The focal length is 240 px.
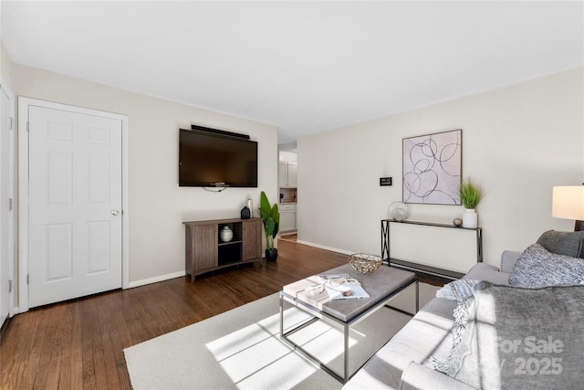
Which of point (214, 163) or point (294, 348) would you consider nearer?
point (294, 348)

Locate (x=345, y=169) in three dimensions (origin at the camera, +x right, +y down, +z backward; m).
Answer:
(1.00, -0.48, -4.55)

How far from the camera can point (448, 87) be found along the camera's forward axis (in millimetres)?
2914

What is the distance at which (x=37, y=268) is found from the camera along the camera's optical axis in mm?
2426

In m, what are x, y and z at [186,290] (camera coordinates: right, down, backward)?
(-1.24, 1.13, -2.86)

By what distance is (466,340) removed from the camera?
2.47 feet

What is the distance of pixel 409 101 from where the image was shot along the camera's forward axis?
3367 mm

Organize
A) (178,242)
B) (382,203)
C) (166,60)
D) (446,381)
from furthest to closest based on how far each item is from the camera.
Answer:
(382,203) > (178,242) > (166,60) > (446,381)

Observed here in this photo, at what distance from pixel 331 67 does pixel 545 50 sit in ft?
6.19

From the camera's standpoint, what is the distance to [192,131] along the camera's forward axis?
11.1 feet

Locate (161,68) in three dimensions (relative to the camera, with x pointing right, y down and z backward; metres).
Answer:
(-1.32, -1.27, -2.45)

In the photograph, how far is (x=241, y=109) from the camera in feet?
11.9

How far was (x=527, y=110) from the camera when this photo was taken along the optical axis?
2725mm

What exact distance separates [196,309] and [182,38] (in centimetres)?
245

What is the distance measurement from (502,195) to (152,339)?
12.8 feet

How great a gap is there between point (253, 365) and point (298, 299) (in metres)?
0.52

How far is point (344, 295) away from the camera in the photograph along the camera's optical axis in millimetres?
1657

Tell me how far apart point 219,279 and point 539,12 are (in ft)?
12.9

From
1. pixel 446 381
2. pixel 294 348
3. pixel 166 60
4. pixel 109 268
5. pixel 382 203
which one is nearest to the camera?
pixel 446 381

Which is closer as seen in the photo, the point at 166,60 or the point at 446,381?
the point at 446,381

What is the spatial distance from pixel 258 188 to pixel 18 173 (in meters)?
2.80

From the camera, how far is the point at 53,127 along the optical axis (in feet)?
8.20

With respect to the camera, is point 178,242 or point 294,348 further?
point 178,242
